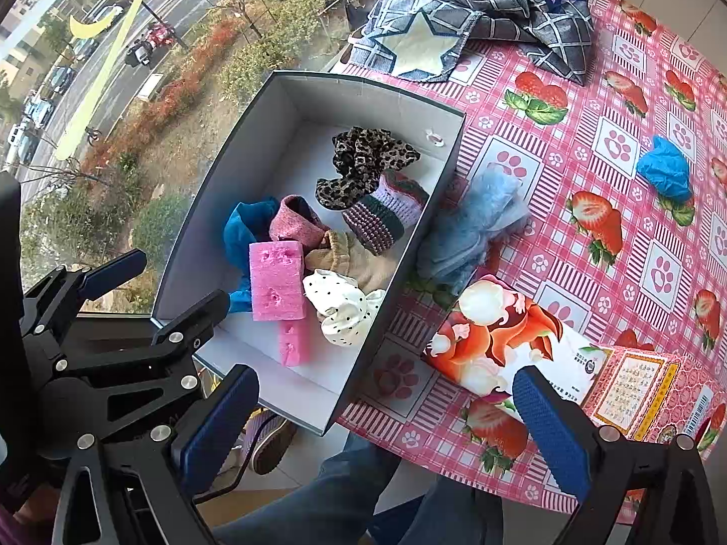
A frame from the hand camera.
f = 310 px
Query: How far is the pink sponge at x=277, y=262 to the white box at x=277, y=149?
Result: about 6.3 inches
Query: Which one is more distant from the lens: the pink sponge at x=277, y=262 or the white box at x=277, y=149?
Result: the white box
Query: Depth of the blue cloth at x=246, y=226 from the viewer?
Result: about 10.5 inches
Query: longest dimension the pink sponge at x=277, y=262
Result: about 2.7 inches
